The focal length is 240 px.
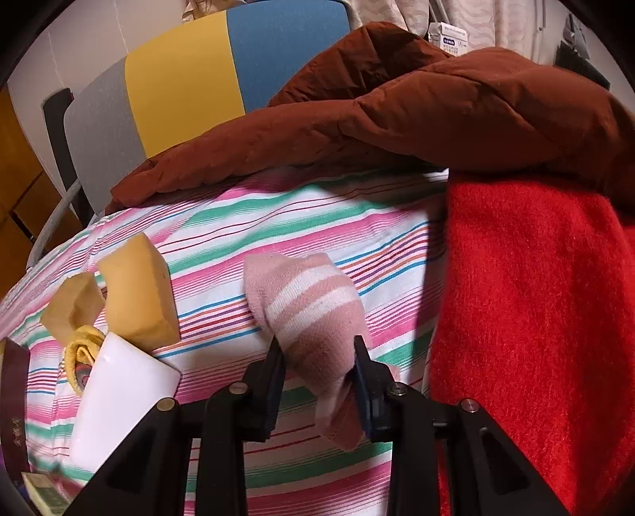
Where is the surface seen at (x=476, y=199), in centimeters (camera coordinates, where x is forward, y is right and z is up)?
(13.5, 11.0, 5.4)

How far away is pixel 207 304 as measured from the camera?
0.571 feet

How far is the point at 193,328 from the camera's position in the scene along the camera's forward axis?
0.163 metres

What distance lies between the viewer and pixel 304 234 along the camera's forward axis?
204mm

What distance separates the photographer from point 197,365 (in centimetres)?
14.8

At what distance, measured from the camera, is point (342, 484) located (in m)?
0.101

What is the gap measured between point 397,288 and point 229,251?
140mm

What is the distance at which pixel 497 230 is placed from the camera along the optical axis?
0.120 m

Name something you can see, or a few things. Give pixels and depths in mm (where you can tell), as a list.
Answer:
- red blanket (536, 298)
- brown padded jacket (397, 111): 131 mm
- pink striped sock (314, 310): 107 mm

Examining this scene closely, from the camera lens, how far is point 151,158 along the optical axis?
0.345 m

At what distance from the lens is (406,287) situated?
160 millimetres

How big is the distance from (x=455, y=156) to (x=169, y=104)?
818 millimetres

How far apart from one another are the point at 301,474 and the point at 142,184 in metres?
0.337

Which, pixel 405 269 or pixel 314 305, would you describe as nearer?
pixel 314 305

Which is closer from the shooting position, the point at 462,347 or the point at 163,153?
the point at 462,347

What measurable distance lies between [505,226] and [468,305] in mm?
59

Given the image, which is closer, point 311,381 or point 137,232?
point 311,381

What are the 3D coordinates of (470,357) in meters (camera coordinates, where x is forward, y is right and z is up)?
(0.097, 0.074, -0.038)
